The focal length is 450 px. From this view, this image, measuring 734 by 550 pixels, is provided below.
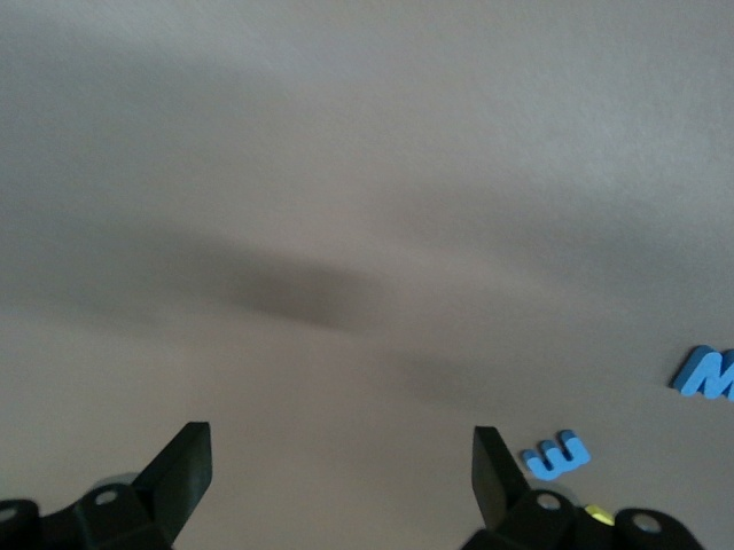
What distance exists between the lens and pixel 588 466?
29.9cm

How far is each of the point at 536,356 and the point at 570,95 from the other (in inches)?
5.75

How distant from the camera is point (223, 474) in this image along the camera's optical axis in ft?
0.975

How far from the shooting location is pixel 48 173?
225mm

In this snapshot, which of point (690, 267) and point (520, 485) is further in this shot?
point (690, 267)

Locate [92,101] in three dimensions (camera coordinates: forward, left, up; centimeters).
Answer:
(21.3, 13.5, 8.6)

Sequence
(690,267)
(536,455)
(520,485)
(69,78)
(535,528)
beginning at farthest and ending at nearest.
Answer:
(536,455), (690,267), (69,78), (520,485), (535,528)

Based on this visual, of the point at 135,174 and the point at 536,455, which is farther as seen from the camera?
the point at 536,455

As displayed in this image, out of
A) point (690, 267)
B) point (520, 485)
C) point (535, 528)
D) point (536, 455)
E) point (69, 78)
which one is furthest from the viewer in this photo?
point (536, 455)

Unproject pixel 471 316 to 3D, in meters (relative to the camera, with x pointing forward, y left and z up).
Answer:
(0.257, -0.059, -0.021)

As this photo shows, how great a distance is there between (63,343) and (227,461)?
0.124m

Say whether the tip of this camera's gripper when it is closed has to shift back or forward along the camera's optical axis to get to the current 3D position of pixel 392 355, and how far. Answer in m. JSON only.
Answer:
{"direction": "forward", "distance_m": 0.101}

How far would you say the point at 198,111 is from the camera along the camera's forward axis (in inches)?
8.47

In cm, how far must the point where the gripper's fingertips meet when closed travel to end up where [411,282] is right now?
10.9

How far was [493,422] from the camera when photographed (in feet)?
0.932

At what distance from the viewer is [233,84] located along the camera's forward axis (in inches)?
8.31

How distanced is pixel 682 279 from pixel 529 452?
0.465ft

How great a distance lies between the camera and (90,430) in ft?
0.928

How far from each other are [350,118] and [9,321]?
227 millimetres

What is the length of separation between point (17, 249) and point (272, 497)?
0.218 meters

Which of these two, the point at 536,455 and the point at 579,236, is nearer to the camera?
the point at 579,236

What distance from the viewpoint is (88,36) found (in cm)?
20.3

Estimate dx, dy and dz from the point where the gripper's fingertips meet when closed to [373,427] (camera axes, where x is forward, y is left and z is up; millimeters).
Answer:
(121, -12, -33)

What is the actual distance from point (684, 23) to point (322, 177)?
0.601ft

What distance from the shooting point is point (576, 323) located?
0.259 m

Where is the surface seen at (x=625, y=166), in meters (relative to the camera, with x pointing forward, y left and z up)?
(0.227, -0.131, 0.058)

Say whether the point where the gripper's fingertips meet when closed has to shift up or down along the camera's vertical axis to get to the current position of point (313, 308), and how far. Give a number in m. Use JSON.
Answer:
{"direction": "up", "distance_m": 0.046}
